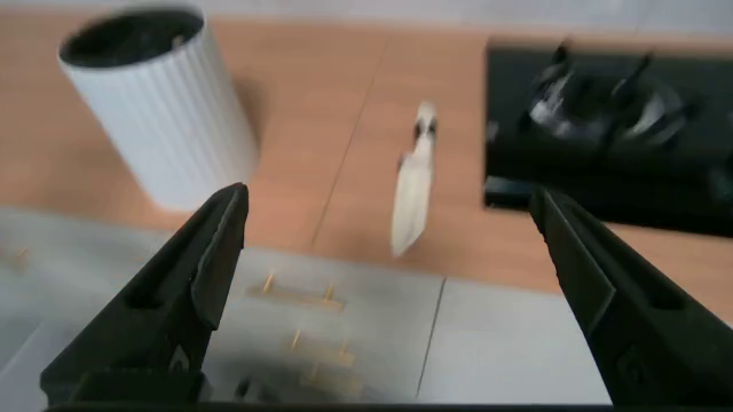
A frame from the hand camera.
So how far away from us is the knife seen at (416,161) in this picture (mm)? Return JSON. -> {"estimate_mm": 531}
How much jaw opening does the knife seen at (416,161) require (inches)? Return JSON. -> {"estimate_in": 1.8}
